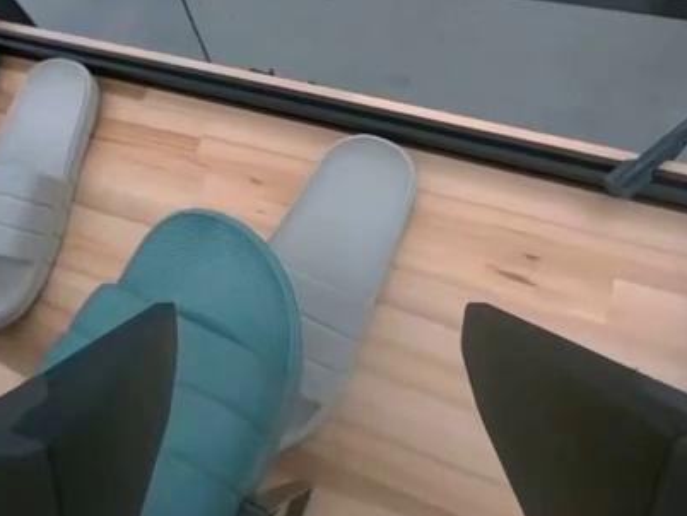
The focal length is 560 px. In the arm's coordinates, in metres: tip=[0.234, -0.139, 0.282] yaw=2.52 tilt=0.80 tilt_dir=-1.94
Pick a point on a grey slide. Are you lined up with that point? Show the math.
Grey slide: pixel (9, 190)
Where the gripper would land if lowered straight down: (402, 424)
Error right in the image: about -0.294 m
Error up in the image: about 0.177 m
Image right, in the arm's axes = (cos(yaw), sin(yaw)) = (cos(2.52), sin(2.52)) = (-0.813, 0.582)
Image up, in the arm's axes = (-sin(yaw), cos(yaw)) = (-0.582, -0.813)
Move = error right * image right + error up * image up = -0.294 * (-0.813, 0.582) + 0.177 * (-0.582, -0.813) = (0.136, -0.315) m
Goal = tip + move = (0.234, -0.139) + (0.136, -0.315) = (0.370, -0.454) m
Length of the move = sqrt(0.136^2 + (-0.315)^2) = 0.343 m
Lined up (within 0.02 m)? 0.343 >= 0.02, so no
